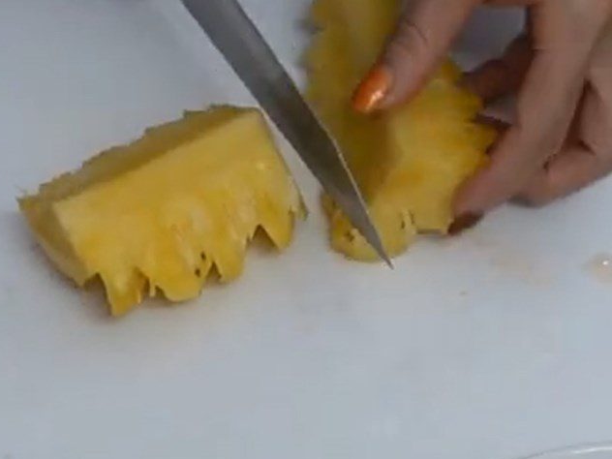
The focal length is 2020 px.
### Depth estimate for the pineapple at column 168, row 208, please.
The estimated depth of the pineapple at column 168, row 208 from the camera is 0.669 meters.

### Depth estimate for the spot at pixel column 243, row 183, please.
The estimated depth of the spot at pixel column 243, row 183 from the camera is 0.678 meters.

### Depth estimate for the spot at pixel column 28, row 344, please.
The estimated depth of the spot at pixel column 28, row 344 from the camera is 0.668 meters.

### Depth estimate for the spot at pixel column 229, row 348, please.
The estimated depth of the spot at pixel column 229, row 348 from the camera is 0.676 meters.

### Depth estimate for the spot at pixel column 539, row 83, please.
The estimated depth of the spot at pixel column 539, row 83 from the camera is 0.672 meters.

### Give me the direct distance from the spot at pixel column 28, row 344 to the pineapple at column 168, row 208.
Going straight from the spot at pixel column 28, row 344 to the pineapple at column 168, row 208 covers 0.065 meters.

